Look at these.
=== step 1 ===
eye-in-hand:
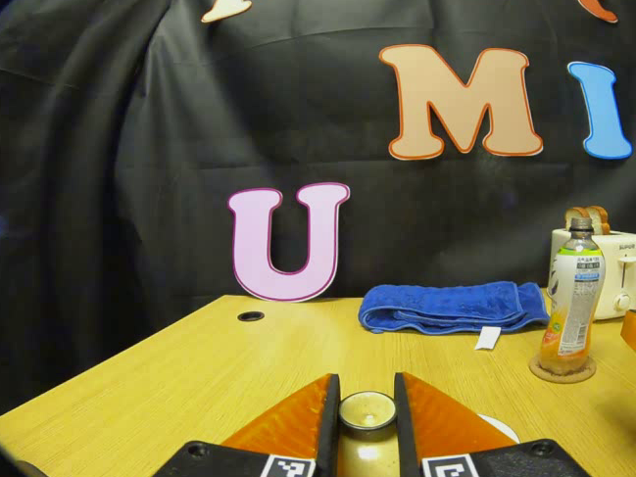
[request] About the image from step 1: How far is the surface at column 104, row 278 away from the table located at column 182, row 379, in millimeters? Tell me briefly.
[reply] About 486 mm apart.
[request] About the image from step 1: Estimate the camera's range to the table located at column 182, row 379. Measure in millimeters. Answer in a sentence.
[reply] It's roughly 346 mm from the lens.
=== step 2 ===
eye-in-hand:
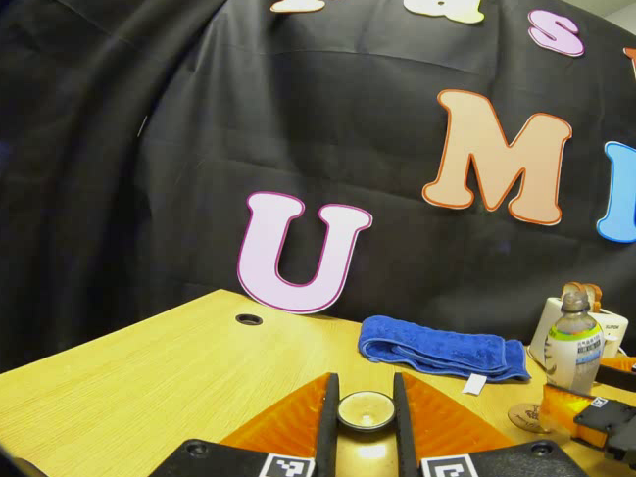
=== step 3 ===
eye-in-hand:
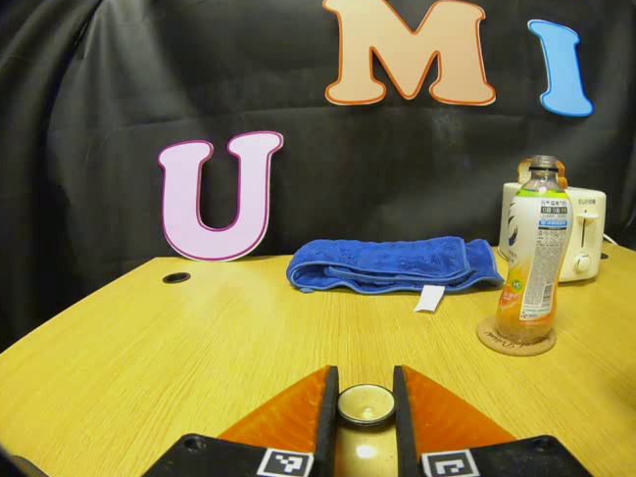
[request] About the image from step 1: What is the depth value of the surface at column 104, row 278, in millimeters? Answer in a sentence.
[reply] I'd estimate 655 mm.
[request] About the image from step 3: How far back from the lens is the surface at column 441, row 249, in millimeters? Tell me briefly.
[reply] 508 mm from the camera.
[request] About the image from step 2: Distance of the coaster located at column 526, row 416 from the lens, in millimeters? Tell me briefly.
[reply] 302 mm or so.
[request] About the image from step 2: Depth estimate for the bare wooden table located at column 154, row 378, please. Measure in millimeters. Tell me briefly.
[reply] Maybe 325 mm.
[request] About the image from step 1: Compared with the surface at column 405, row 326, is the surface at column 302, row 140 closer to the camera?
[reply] no
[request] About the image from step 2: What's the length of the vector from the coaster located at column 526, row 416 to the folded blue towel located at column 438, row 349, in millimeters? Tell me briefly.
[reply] roughly 225 mm
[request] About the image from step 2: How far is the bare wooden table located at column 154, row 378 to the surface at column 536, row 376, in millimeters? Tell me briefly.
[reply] About 654 mm.
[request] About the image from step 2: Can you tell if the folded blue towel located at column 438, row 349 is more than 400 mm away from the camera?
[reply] yes
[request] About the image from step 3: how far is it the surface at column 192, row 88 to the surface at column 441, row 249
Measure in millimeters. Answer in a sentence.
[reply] It comes to 691 mm.
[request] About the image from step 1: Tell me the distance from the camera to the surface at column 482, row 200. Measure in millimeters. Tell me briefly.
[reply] Maybe 595 mm.
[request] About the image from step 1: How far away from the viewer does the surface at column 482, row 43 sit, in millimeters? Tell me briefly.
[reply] Close to 532 mm.
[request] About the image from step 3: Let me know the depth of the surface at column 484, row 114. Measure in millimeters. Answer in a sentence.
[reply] The camera is 522 mm from the surface at column 484, row 114.
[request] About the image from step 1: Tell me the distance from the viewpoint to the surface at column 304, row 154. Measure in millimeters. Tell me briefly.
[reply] About 728 mm from the camera.
